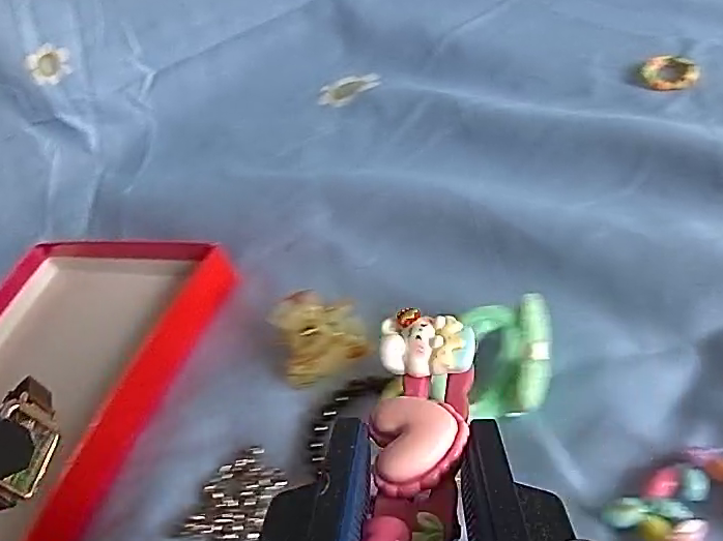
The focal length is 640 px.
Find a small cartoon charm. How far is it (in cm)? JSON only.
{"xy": [323, 339], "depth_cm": 26.1}
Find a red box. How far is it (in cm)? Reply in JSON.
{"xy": [105, 321], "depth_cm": 37.4}
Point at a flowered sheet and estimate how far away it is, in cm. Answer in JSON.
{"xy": [335, 8], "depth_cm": 48.4}
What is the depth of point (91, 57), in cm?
53.0
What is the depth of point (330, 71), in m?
0.469
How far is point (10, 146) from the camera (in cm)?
56.1
